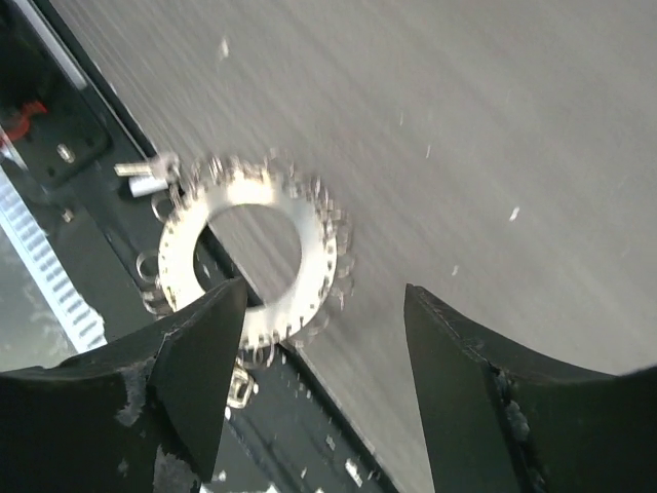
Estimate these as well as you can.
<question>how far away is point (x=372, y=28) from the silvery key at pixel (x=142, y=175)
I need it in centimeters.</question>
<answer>22.8</answer>
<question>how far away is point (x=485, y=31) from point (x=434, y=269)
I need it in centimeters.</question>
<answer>20.2</answer>
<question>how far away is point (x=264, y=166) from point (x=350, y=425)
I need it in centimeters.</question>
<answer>20.6</answer>
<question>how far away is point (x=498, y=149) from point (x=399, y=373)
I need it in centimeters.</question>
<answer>18.5</answer>
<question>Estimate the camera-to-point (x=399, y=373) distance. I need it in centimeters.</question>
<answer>28.6</answer>
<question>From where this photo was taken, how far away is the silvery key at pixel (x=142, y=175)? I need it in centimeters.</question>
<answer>32.8</answer>
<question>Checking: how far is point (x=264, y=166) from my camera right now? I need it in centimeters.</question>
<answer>32.3</answer>
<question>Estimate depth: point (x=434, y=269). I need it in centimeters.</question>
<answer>29.7</answer>
